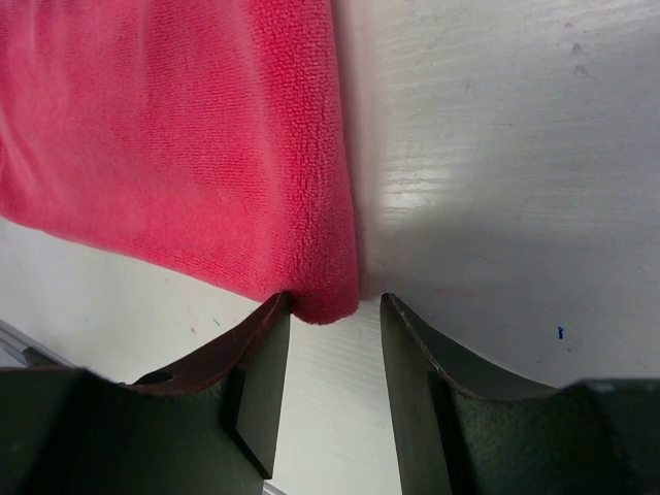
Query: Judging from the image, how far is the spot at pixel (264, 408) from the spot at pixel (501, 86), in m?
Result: It's about 0.104 metres.
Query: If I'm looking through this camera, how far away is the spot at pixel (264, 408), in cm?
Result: I'd estimate 10.2 centimetres.
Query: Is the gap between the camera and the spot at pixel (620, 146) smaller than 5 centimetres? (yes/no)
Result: no
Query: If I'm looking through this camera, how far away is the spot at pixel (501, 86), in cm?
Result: Maybe 10.6 centimetres.
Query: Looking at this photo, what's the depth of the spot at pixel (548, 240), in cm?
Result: I'd estimate 11.3 centimetres.
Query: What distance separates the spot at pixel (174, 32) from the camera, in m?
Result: I'd estimate 0.157 metres.
